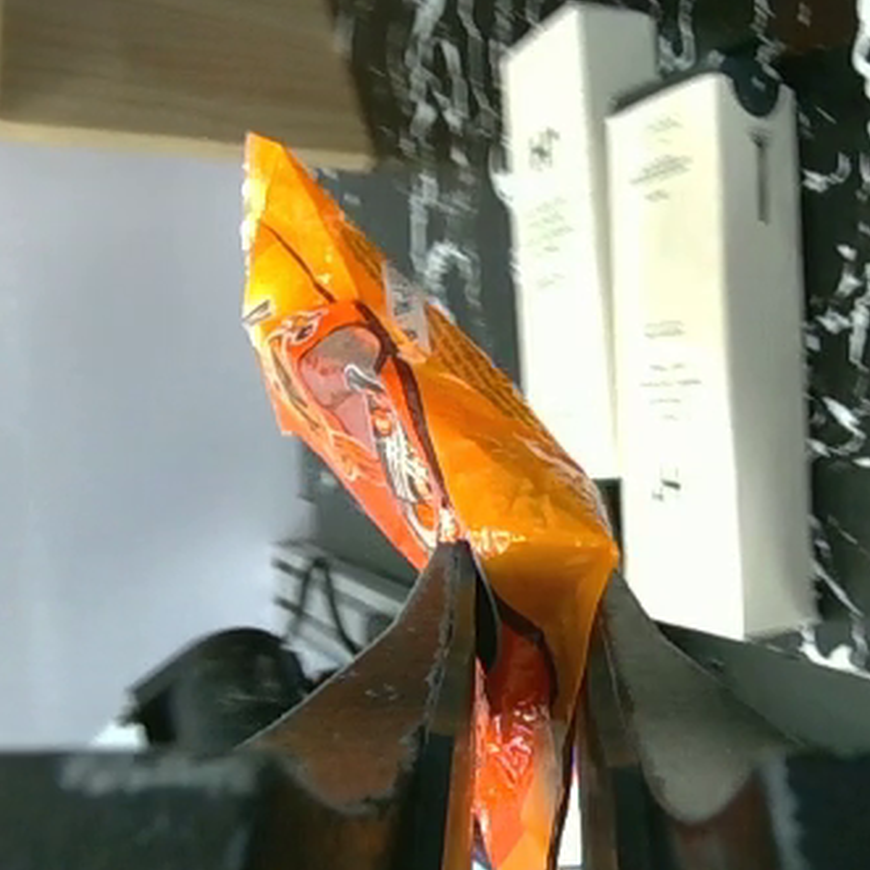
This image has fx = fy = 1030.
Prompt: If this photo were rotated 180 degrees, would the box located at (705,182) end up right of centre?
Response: no

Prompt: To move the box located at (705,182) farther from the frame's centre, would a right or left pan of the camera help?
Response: left

